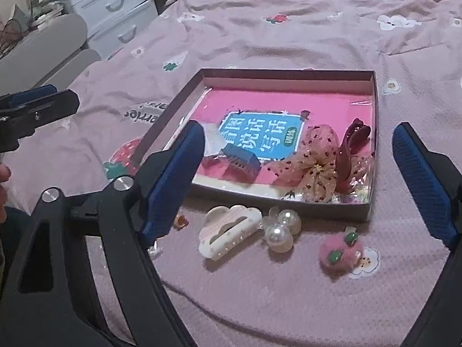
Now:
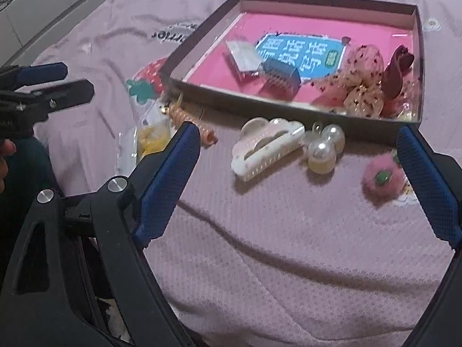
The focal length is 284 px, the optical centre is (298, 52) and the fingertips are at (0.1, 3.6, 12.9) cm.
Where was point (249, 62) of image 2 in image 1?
[212, 147]
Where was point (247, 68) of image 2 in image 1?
[210, 153]
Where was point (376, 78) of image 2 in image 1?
[331, 157]
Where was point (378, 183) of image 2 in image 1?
[330, 262]
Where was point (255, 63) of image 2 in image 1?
[217, 148]
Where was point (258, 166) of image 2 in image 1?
[222, 249]
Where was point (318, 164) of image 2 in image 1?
[275, 246]
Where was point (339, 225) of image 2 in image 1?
[299, 297]
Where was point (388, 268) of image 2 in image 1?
[346, 333]
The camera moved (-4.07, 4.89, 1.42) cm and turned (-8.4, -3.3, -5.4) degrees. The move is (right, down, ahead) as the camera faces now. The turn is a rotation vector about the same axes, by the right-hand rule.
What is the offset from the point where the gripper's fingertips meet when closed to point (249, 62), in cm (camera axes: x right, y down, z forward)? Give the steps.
In image 1: (212, 147)
Lens distortion: too large to triangulate
Depth ≈ 35.5 cm
Right of the camera = (x − centre x) × depth ÷ focal length = (249 − 298) × 35.5 ÷ 284 = -6.1 cm
Down from the camera = (y − centre y) × depth ÷ focal length = (62 − 52) × 35.5 ÷ 284 = 1.2 cm
From the fingertips = (right, down, depth) − fingertips = (-6.1, 1.2, 35.5) − (0.1, 3.6, 12.9) = (-6.2, -2.4, 22.6) cm
Would closing now pinch that exact spot? no
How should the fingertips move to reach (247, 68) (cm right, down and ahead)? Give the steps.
In image 1: (210, 153)
Lens distortion: too large to triangulate
Depth ≈ 34.6 cm
Right of the camera = (x − centre x) × depth ÷ focal length = (247 − 298) × 34.6 ÷ 284 = -6.2 cm
Down from the camera = (y − centre y) × depth ÷ focal length = (68 − 52) × 34.6 ÷ 284 = 1.9 cm
From the fingertips = (right, down, depth) − fingertips = (-6.2, 1.9, 34.6) − (0.1, 3.6, 12.9) = (-6.3, -1.7, 21.7) cm
Would closing now pinch that exact spot? no
